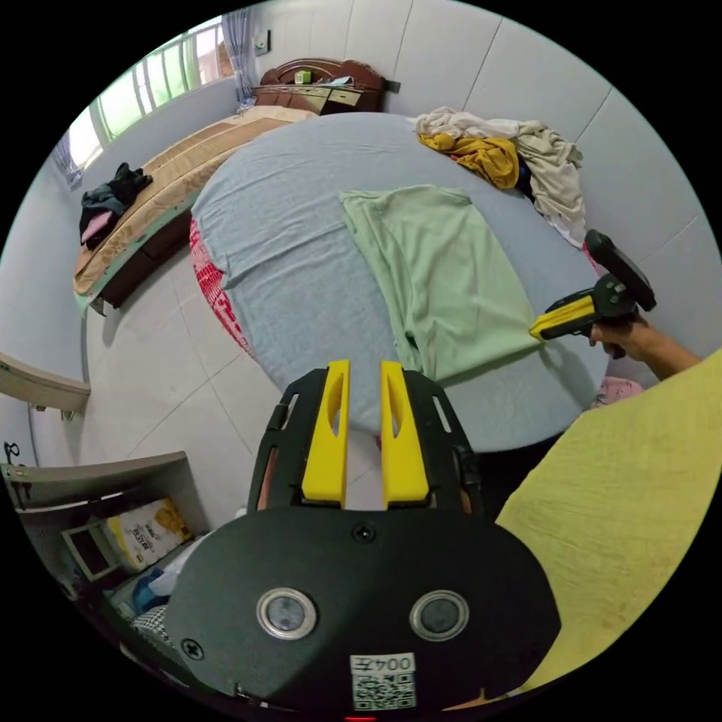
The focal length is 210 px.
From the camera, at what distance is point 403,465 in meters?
0.069

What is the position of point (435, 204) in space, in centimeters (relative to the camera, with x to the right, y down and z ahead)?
(15.3, -35.4, 36.3)

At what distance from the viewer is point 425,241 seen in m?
0.337

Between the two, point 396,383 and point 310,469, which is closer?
point 310,469

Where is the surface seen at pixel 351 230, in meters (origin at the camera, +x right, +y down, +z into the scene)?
(-0.023, -0.242, 0.326)

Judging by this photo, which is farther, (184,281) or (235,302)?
(184,281)

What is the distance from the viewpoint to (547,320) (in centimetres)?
29.1

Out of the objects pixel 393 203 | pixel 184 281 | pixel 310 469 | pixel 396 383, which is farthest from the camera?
pixel 184 281

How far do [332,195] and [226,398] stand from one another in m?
1.148

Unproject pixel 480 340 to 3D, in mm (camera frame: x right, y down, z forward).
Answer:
(185, -45, 306)

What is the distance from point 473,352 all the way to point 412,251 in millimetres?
198

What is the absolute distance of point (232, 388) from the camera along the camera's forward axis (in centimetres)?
107.7

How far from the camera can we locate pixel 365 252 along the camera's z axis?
0.315 m

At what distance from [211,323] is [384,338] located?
4.364ft

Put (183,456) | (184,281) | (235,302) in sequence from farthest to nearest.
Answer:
1. (184,281)
2. (183,456)
3. (235,302)

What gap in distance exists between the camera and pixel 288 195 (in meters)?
0.352

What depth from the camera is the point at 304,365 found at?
279 millimetres

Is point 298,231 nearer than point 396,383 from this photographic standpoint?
No

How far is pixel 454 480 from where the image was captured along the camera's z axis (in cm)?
6.3

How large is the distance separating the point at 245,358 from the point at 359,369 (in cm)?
106.3

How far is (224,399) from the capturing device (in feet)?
3.480

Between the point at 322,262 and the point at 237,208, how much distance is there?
27.1 centimetres

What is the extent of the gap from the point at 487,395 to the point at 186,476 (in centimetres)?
159.5
